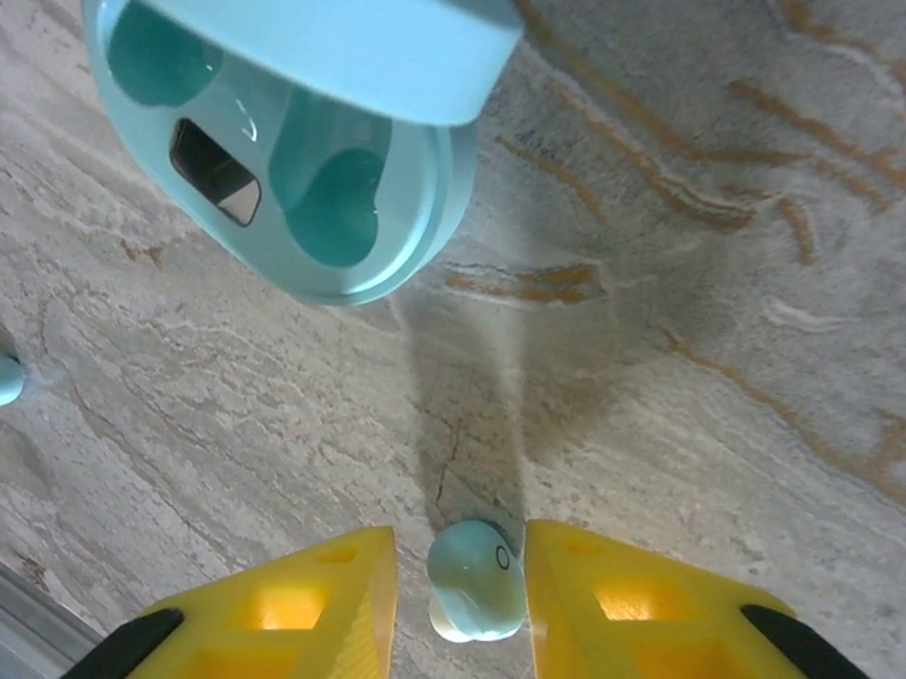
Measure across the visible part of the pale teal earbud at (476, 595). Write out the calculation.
Real size ≈ 2.0 cm
Opposite edges: (474, 520), (478, 639)
Apparent size = √((478 - 474)² + (639 - 520)²) = 119 px
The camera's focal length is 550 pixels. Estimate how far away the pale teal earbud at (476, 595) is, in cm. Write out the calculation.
Distance from the camera = focal length × real size / apparent size = 550 × 2.0 / 119 = 9.2 cm
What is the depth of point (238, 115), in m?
0.07
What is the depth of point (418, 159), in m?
0.06
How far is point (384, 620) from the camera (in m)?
0.08
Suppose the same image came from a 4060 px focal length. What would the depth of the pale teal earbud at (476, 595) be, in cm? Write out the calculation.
Distance from the camera = focal length × real size / apparent size = 4060 × 2.0 / 119 = 68.2 cm
